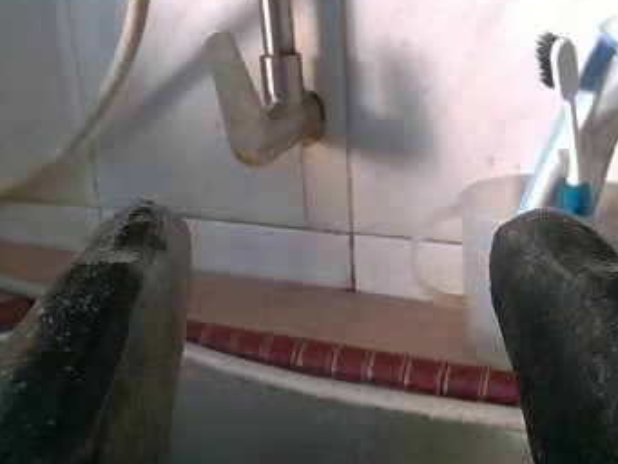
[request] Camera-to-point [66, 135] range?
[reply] 49.6 cm
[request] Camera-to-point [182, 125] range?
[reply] 45.9 cm
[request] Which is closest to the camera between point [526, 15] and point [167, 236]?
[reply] point [167, 236]
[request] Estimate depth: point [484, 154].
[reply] 38.9 cm
